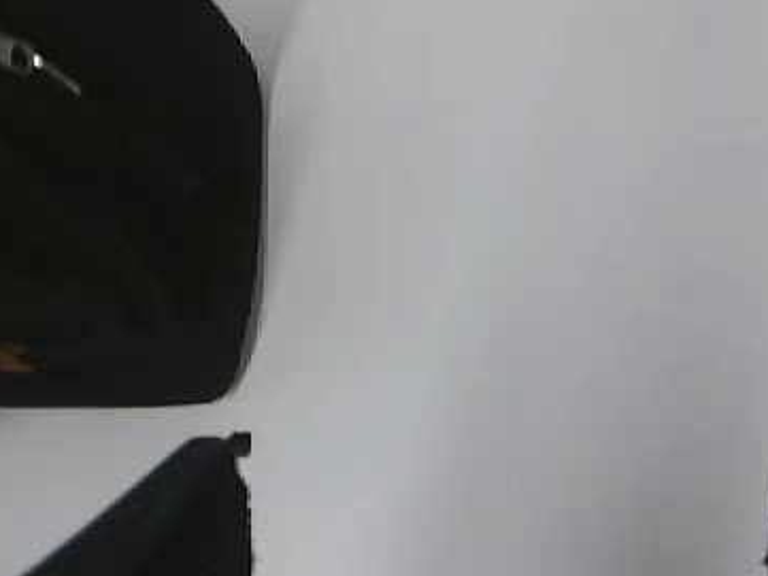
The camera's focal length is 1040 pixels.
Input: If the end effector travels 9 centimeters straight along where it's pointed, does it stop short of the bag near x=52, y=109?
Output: yes
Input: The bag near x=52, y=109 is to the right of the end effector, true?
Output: no
